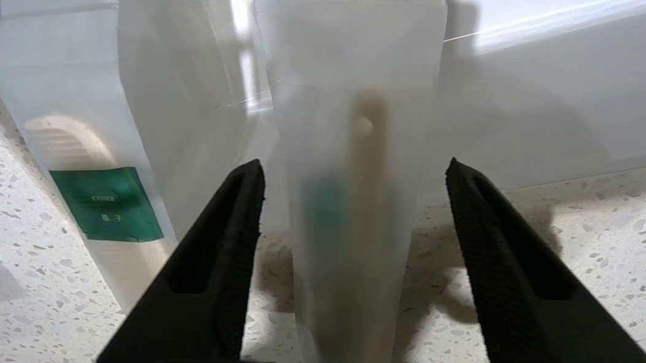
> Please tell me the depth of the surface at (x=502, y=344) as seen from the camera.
I'd say 3.3 inches.
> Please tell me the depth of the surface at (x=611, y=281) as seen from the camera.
I'd say 5.2 inches.
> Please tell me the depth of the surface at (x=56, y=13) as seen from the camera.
I'd say 4.3 inches.
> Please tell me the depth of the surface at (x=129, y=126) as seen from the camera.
I'd say 4.4 inches.
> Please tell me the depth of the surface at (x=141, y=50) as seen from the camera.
I'd say 4.5 inches.
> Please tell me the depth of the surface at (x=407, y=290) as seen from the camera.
I'd say 5.6 inches.
